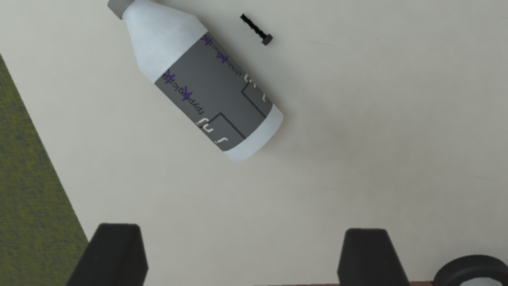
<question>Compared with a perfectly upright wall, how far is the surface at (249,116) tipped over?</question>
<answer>approximately 55 degrees</answer>
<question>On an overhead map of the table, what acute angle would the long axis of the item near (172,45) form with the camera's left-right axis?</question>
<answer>approximately 48 degrees</answer>
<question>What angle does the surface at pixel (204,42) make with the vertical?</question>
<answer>approximately 25 degrees</answer>
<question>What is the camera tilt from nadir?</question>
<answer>approximately 28 degrees</answer>
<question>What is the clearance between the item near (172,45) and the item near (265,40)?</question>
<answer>approximately 29 millimeters</answer>
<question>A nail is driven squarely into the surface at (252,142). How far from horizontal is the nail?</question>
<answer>approximately 79 degrees</answer>
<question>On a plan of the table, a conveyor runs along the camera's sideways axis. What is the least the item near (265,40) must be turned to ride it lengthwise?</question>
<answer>approximately 42 degrees</answer>
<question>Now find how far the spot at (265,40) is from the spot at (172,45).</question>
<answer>approximately 88 millimeters</answer>
